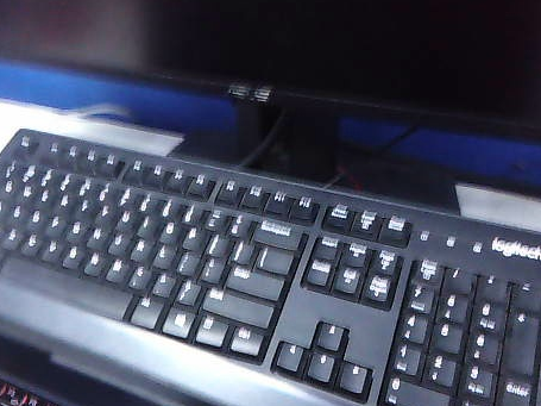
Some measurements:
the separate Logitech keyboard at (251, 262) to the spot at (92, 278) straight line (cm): 11.3
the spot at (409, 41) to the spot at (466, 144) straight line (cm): 21.7
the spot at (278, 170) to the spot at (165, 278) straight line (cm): 11.6
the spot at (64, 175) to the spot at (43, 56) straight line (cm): 9.9
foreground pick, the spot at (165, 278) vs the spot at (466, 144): spot at (165, 278)
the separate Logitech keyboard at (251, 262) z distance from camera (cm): 36.2
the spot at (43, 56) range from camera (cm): 37.4
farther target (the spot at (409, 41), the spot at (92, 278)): spot at (92, 278)
